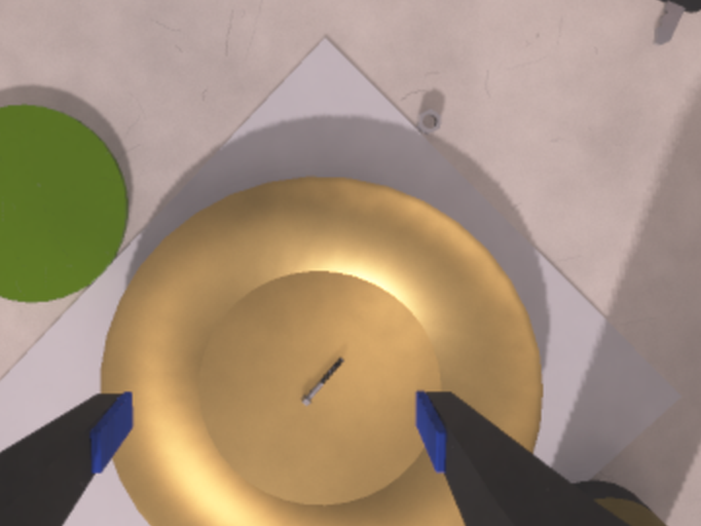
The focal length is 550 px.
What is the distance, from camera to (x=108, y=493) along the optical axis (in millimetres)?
265

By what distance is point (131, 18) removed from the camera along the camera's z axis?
0.769 feet

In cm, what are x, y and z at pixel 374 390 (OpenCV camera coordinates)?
(1.1, 6.0, 26.2)

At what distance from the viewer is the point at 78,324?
0.252 meters

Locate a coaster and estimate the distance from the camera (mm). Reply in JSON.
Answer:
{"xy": [28, 203], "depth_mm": 238}

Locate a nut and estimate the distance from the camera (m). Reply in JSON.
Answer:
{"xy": [437, 121], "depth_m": 0.246}

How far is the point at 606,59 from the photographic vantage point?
25.2 centimetres

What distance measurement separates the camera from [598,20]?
24.9 cm

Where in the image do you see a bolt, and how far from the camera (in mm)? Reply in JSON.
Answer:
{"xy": [320, 384], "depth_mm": 256}

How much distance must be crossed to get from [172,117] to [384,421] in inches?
6.79

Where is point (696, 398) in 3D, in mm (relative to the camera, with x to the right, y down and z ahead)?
(162, 63, 278)

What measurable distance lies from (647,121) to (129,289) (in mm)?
244

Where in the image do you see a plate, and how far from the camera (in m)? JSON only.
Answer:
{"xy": [263, 347], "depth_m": 0.255}

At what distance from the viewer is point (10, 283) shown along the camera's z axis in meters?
0.243

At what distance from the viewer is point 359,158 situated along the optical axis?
25.0 centimetres

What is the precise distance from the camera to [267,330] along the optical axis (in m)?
0.254
